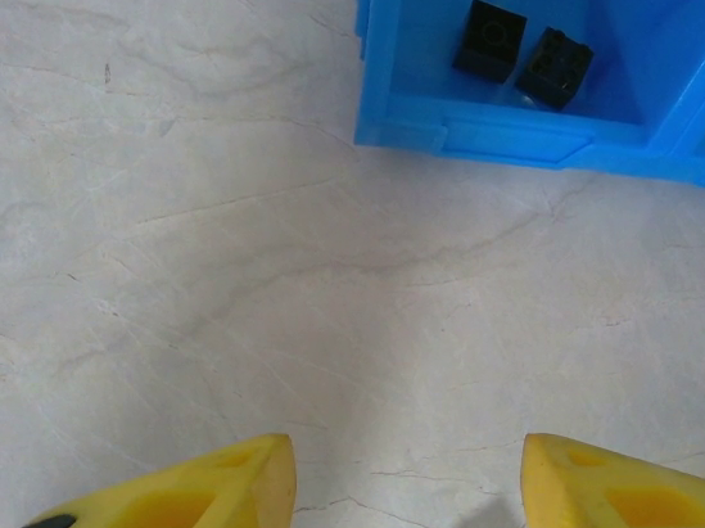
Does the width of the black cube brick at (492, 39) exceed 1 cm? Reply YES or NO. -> YES
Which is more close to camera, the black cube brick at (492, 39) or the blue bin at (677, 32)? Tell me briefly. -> The blue bin is closer.
